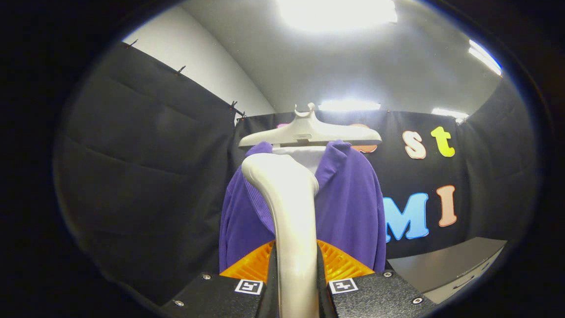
Q: In the actual world, the spot at (297,208) is how far from the purple shirt at (350,203)?
[A] 20 centimetres
[B] 12 centimetres
A: [A] 20 centimetres
Q: Which sits further from the lens, the garment steamer at (291,218) or the spot at (172,99)?
[A] the spot at (172,99)
[B] the garment steamer at (291,218)
A: [A] the spot at (172,99)
Q: Please report the distance between the lens and the purple shirt at (350,203).
[A] 27 centimetres
[B] 122 centimetres
[C] 58 centimetres
A: [A] 27 centimetres
Q: Distance of the spot at (273,68) from the lens?
[A] 229 centimetres
[B] 457 centimetres
A: [A] 229 centimetres
Q: I need the depth offset of the spot at (327,76) relative to the spot at (297,208), please.
[A] 220 centimetres
[B] 422 centimetres
A: [A] 220 centimetres
